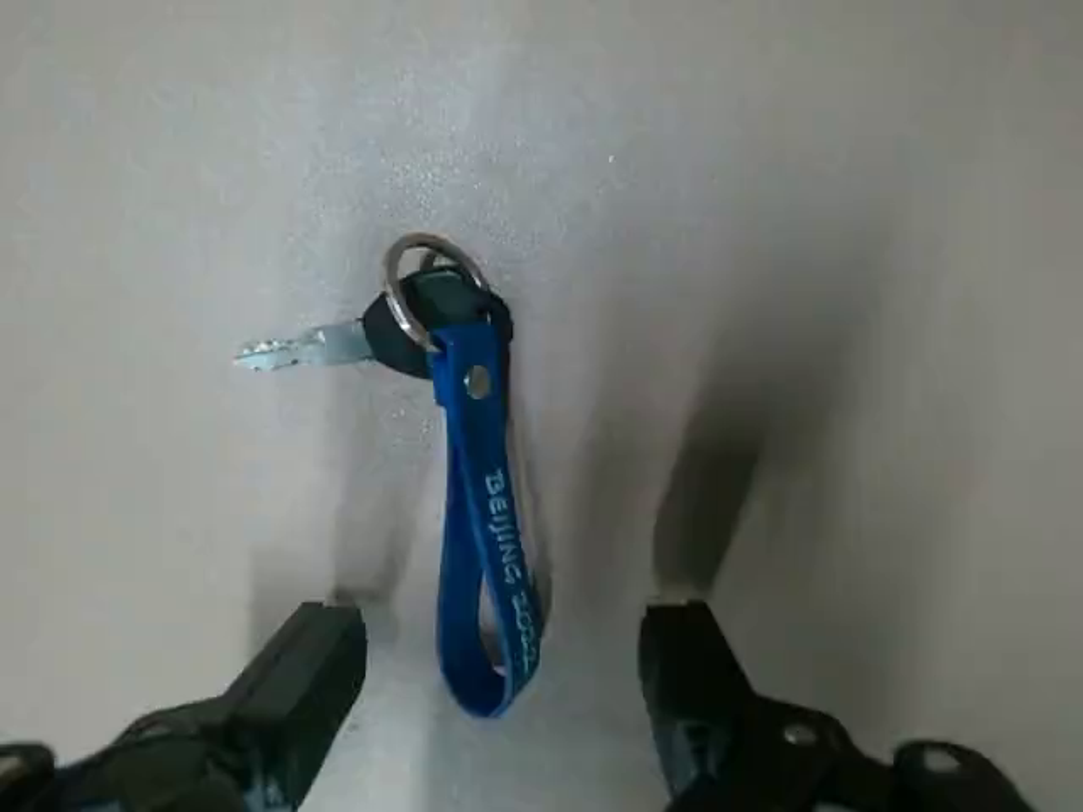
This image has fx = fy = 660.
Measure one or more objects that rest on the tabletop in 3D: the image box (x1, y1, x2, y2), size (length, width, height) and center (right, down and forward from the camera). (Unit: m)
1. key with blue strap: [386, 233, 542, 717], [0.114, 0.026, 0.023], [-0.017, 0.019, 0.155] m

